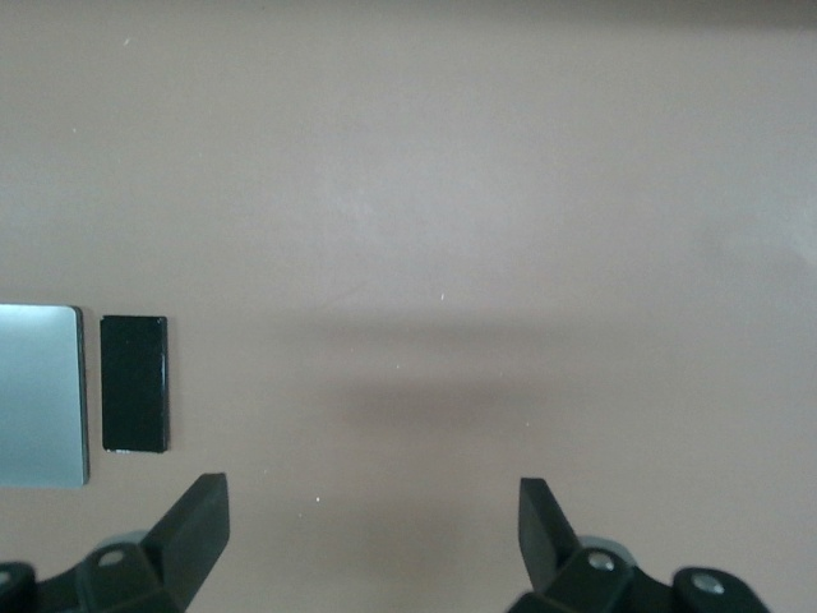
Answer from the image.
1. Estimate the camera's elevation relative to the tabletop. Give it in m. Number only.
0.550
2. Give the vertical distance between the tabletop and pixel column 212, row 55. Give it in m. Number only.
0.000
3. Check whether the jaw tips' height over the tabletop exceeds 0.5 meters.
No
